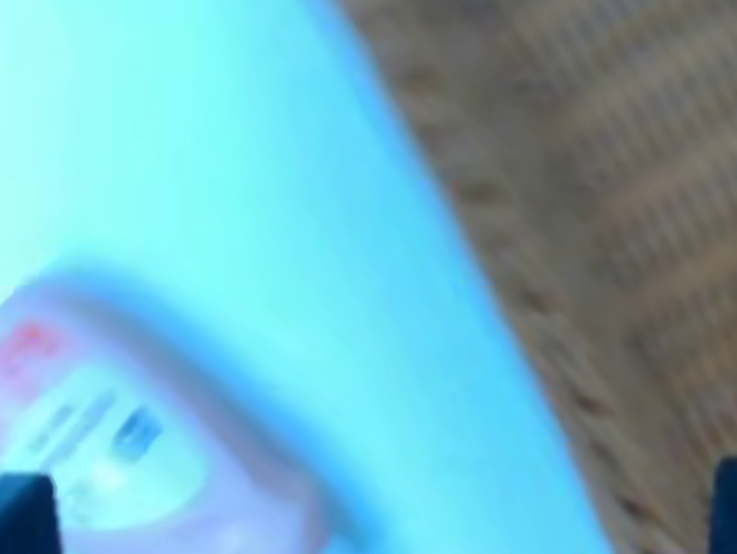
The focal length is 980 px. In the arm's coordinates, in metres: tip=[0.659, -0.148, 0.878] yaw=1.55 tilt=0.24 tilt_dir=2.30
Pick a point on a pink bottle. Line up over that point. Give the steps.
Pink bottle: pixel (99, 463)
Spot straight below the gripper: (265, 250)
Error right in the picture ≈ -0.044 m
Error up in the picture ≈ -0.041 m
Picture right, in the arm's axes = (cos(yaw), sin(yaw)) = (cos(1.55), sin(1.55)) = (0.021, 1.000)
Picture up, in the arm's axes = (-sin(yaw), cos(yaw)) = (-1.000, 0.021)
Move = error right × picture right + error up × picture up = -0.044 × (0.021, 1.000) + (-0.041) × (-1.000, 0.021) = (0.040, -0.045) m
Target = tip + move = (0.659, -0.148) + (0.040, -0.045) = (0.699, -0.193) m
Distance to move = √(0.040² + (-0.045)²) = 0.060 m
Lined up before moving (within 0.02 m)? 0.060 ≥ 0.02, so no
